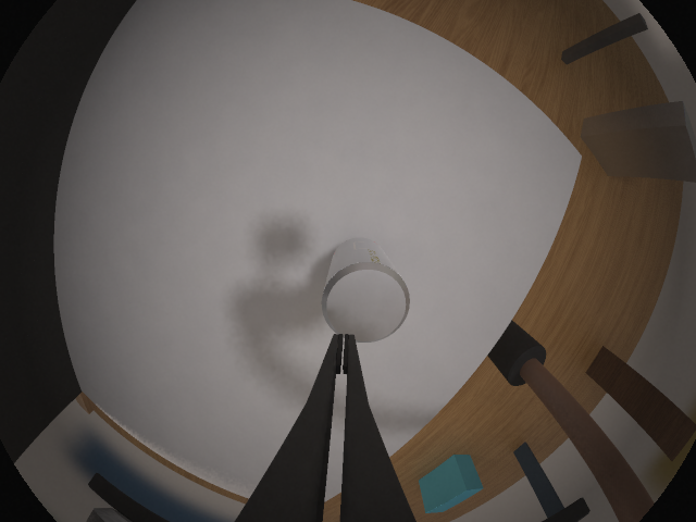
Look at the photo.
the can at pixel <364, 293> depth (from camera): 6.7 inches
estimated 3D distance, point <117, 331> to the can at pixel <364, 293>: 20.7 inches
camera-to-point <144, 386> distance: 14.3 inches
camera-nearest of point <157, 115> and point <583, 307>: Point <157, 115>
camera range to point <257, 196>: 10.7 inches
